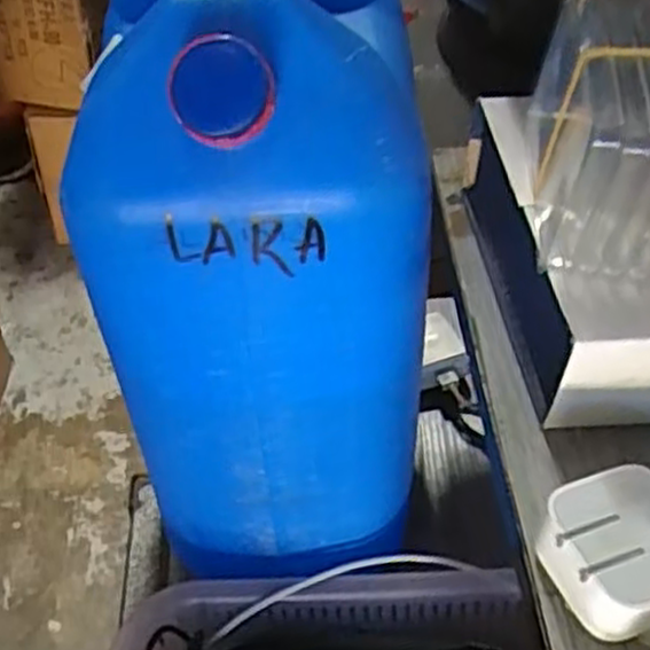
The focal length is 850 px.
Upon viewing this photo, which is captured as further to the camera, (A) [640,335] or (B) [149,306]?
(B) [149,306]

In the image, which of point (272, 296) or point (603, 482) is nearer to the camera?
point (603, 482)

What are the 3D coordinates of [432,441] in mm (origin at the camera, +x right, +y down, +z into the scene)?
(83, 91, 688)

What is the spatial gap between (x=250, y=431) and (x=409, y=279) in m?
0.115

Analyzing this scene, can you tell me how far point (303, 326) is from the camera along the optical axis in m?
0.390

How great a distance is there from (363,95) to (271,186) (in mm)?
52

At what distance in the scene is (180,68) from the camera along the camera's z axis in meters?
0.302

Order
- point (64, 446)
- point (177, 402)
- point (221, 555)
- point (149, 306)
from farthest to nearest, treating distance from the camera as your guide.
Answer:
point (64, 446)
point (221, 555)
point (177, 402)
point (149, 306)

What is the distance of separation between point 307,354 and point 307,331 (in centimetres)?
1.6

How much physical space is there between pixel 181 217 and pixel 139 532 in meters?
0.385

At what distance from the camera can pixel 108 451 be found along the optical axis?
5.340 ft

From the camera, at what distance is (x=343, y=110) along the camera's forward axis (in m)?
0.334

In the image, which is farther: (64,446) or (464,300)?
(64,446)

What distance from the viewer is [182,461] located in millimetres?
478

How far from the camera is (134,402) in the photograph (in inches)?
17.59

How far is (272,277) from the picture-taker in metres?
0.366

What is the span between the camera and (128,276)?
1.210 feet

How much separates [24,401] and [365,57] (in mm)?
1522

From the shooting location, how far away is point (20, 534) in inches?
59.55

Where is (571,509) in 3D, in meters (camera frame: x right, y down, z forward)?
(0.081, 0.061, 0.297)

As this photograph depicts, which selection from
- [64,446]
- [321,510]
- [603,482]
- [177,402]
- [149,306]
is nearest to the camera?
[603,482]

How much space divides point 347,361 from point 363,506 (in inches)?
5.45

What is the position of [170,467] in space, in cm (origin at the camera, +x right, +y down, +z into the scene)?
(-8.9, 8.1, 48.9)
